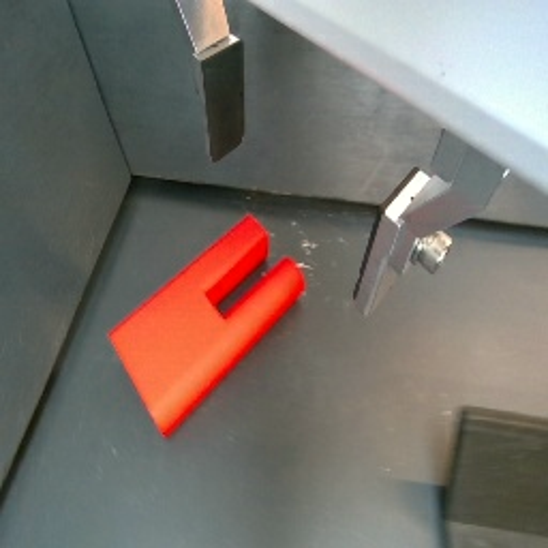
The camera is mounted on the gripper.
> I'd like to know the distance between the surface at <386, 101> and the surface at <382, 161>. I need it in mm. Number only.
31
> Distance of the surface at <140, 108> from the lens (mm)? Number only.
242
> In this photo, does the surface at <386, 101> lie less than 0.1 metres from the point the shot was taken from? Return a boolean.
False
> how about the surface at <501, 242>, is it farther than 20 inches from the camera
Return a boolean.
False
